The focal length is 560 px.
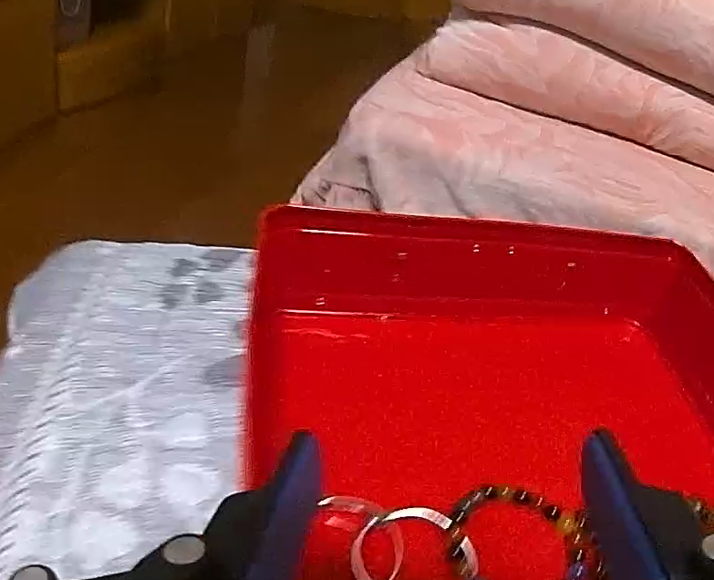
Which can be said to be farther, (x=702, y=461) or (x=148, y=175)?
(x=148, y=175)

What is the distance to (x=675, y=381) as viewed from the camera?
0.297 m

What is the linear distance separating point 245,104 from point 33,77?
763 mm

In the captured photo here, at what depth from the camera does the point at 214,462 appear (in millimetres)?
225

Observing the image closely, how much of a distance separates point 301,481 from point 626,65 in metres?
0.864

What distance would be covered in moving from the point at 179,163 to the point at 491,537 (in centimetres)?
143.7

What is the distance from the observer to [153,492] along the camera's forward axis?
20.8cm

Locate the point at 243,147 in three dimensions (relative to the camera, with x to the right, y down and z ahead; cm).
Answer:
(-34.1, -41.5, 159.5)

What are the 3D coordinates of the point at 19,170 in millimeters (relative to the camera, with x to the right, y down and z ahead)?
(-935, -319, 1307)

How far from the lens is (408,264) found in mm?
293

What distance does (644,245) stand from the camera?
29.9 cm

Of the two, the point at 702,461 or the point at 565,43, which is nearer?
the point at 702,461

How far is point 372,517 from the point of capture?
20.9 cm

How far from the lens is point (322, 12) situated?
337.1 centimetres

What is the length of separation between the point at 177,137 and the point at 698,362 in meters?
1.582

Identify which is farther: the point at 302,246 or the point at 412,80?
the point at 412,80

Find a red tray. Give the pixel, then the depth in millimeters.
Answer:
[470,257], 295 millimeters

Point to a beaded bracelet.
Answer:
[525,549]

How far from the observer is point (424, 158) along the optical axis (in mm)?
687
